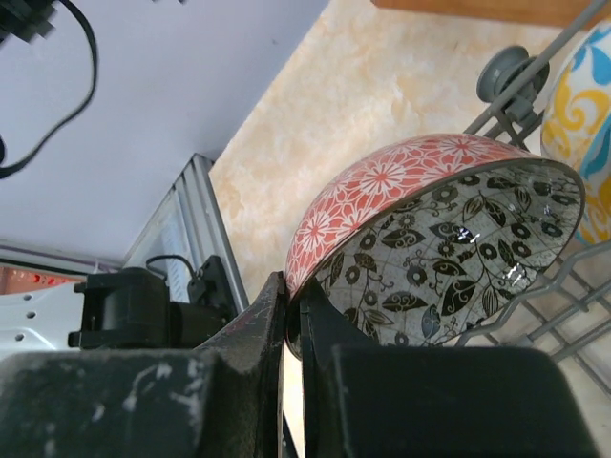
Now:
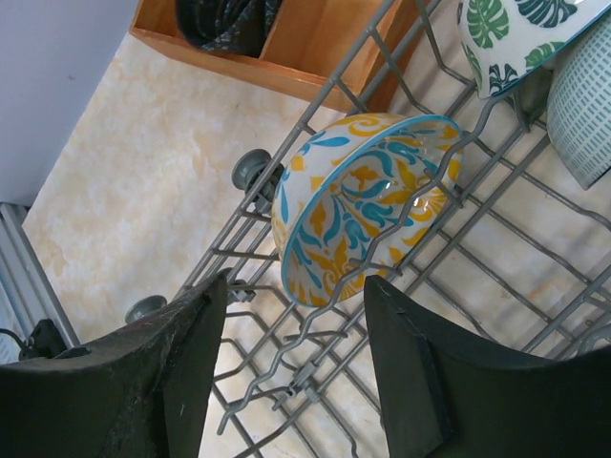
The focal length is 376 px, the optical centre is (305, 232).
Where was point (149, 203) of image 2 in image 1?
[335, 150]
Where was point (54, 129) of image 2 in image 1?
[250, 90]
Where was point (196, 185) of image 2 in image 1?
[392, 130]
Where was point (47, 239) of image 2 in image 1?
[228, 185]
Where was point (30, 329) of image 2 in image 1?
[200, 263]
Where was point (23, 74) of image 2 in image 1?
[238, 35]
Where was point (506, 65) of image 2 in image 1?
out of view
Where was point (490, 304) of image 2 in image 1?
out of view
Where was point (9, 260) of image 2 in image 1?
[192, 202]
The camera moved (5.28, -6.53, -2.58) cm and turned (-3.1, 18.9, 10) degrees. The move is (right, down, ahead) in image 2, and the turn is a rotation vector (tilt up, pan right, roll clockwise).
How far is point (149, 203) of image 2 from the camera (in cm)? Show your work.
Same point in image 1: (335, 150)
Lens distortion: small
With the camera's turn undone = (335, 150) rotated by (3.1, -18.9, -10) degrees = (191, 132)
Shift in y = 132 - 203 = -71 px
Pixels from centre = 132 - 232 = -100 px
Depth = (focal length * move down - pixels from centre * move ahead) / shift = (376 * (-6.53) - (-100) * (-2.58)) / (-71) = (-2455.28 - 258) / (-71) = -2713.28 / (-71) = 38.2 cm
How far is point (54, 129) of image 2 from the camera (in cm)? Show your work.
Same point in image 1: (250, 90)
Lens distortion: small
With the camera's turn undone = (250, 90) rotated by (3.1, -18.9, -10) degrees = (78, 72)
Shift in y = 72 - 129 = -57 px
Pixels from centre = 72 - 232 = -160 px
Depth = (focal length * move down - pixels from centre * move ahead) / shift = (376 * (-6.53) - (-160) * (-2.58)) / (-57) = (-2455.28 - 412.8) / (-57) = -2868.08 / (-57) = 50.3 cm
